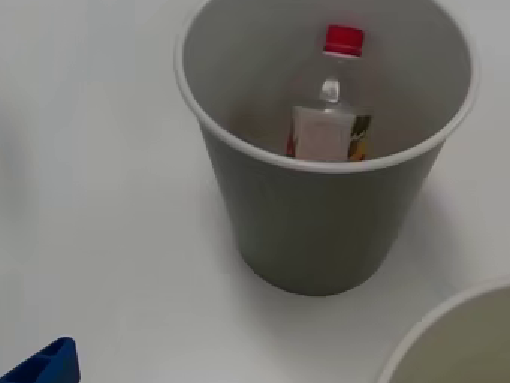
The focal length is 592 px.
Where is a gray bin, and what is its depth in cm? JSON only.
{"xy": [317, 225], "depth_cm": 41.1}
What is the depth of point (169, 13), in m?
0.765
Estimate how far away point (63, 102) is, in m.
0.664
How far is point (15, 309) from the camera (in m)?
0.516
